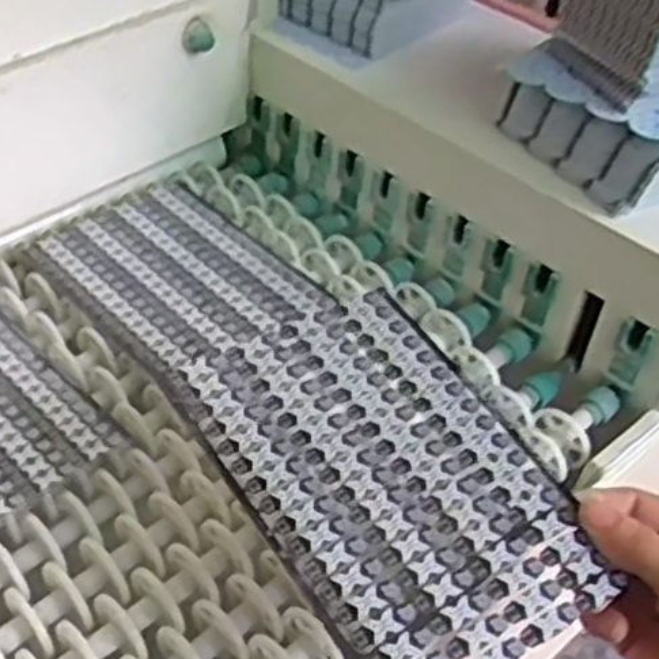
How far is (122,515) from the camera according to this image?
0.51 meters

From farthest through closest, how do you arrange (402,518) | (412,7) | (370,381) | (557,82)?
(412,7), (557,82), (370,381), (402,518)

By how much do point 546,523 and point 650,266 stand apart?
0.20 metres

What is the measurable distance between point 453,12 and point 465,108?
9.8 centimetres

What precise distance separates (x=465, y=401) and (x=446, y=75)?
12.98 inches

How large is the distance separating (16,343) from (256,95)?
300 mm

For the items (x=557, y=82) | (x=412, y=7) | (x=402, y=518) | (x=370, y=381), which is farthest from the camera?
(x=412, y=7)

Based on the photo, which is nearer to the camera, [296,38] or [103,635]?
[103,635]

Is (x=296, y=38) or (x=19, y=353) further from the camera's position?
(x=296, y=38)

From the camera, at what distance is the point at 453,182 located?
65.6 centimetres

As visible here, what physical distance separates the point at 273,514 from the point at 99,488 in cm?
16.5

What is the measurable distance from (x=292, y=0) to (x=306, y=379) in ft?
1.29

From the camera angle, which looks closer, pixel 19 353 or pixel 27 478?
pixel 27 478

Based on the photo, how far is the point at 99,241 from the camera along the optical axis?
67.8cm

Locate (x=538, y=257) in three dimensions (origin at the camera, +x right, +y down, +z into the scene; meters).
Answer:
(0.135, -0.047, 0.637)

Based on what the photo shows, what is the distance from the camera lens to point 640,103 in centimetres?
55.8

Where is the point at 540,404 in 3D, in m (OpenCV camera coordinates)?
(0.134, 0.049, 0.623)

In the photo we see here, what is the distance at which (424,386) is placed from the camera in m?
0.48

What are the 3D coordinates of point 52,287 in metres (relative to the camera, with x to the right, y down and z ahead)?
(-0.194, -0.029, 0.643)

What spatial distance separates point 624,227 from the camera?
1.943ft

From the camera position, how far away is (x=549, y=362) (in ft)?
2.23

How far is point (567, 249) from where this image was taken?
612 millimetres

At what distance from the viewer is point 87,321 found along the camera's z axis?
62.6 centimetres
